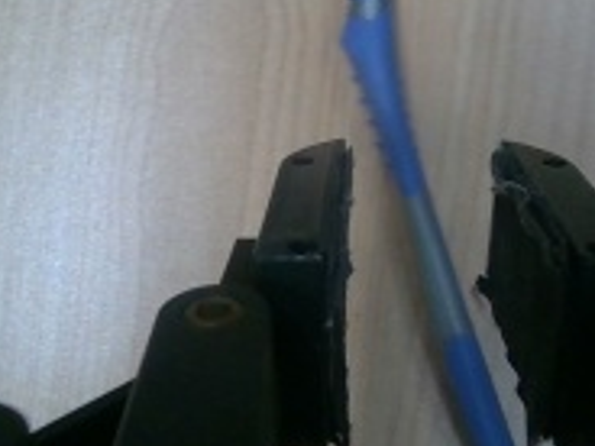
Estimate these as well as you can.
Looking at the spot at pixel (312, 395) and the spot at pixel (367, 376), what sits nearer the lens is the spot at pixel (312, 395).
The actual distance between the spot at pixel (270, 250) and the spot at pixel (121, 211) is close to 3.3 in.
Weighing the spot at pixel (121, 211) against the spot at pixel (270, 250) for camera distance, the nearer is the spot at pixel (270, 250).
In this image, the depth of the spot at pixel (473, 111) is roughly 5.9 in.
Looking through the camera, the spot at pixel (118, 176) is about 6.0 in away.
